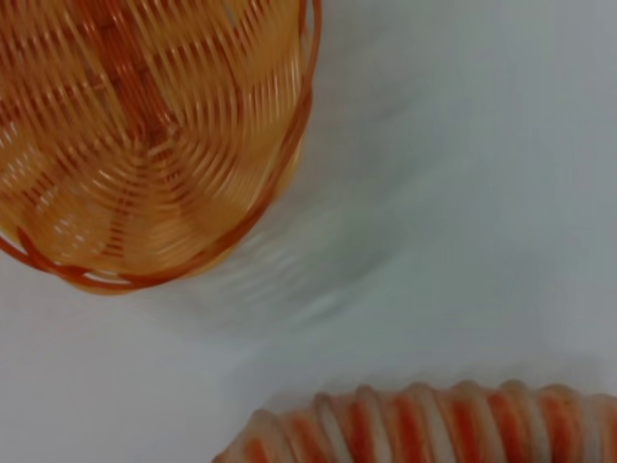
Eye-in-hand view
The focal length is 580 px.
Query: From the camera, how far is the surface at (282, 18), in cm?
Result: Approximately 18.6cm
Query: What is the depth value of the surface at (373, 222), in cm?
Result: Approximately 21.2cm
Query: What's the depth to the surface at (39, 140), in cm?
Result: Approximately 19.5cm
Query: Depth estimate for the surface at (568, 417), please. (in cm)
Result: Approximately 18.6cm
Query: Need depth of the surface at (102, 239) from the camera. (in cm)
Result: Approximately 18.3cm
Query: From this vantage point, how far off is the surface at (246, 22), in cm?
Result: Approximately 19.9cm
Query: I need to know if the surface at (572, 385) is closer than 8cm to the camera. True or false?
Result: False
